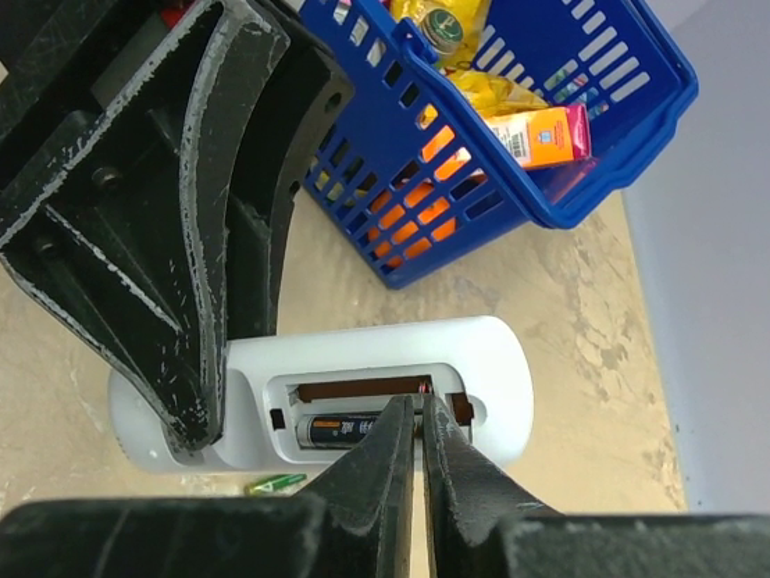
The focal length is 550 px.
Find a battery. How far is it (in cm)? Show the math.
Pixel: (320, 431)
Opposite edges: (337, 414), (339, 448)
Size in pixels = sqrt((339 - 337)^2 + (448 - 414)^2) = 34 px
Real size: about 1.0 cm
Depth = focal length * real size / size in pixels = 550 * 1.0 / 34 = 16.2 cm
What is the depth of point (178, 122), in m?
0.138
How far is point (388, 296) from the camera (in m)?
0.490
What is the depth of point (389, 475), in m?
0.090
